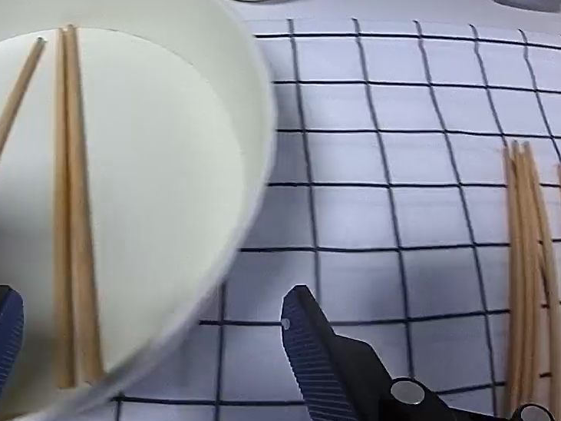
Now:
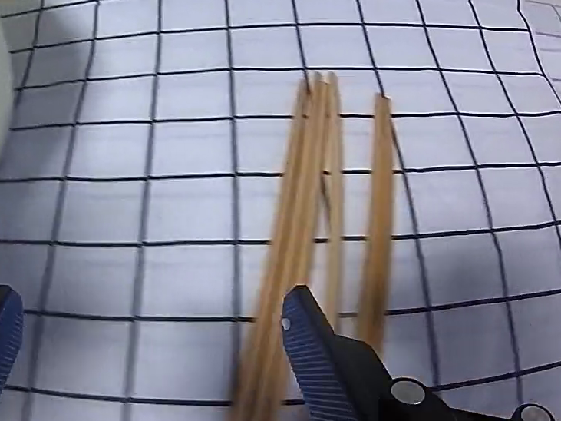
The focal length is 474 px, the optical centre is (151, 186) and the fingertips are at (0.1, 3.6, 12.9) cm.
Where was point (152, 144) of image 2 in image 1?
[393, 210]
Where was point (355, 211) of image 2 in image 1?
out of view
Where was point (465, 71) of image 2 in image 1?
out of view
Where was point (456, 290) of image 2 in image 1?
out of view
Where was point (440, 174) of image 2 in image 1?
out of view
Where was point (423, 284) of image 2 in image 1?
out of view
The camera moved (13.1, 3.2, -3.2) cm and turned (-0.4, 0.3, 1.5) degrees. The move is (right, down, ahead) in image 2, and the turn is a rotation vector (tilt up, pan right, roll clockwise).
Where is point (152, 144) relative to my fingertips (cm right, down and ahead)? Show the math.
In image 1: (393, 210)
Lens distortion: too large to triangulate
Depth ≈ 26.8 cm
Right of the camera = (x − centre x) × depth ÷ focal length = (152 − 151) × 26.8 ÷ 474 = 0.1 cm
Down from the camera = (y − centre y) × depth ÷ focal length = (144 − 186) × 26.8 ÷ 474 = -2.4 cm
From the fingertips = (right, down, depth) − fingertips = (0.1, -2.4, 26.8) − (0.1, 3.6, 12.9) = (0.0, -6.0, 13.9) cm
If I closed now, would that point be between the fingertips? no
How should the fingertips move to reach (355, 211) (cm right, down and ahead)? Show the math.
In image 1: out of view, so can't triangulate
Depth ≈ 22.4 cm
Right of the camera ≈ 10.3 cm
Down from the camera ≈ 1.3 cm
From the fingertips = (right, down, depth) − fingertips = (10.3, 1.3, 22.4) − (0.1, 3.6, 12.9) = (10.2, -2.3, 9.5) cm
If I closed now, would that point be between the fingertips? no
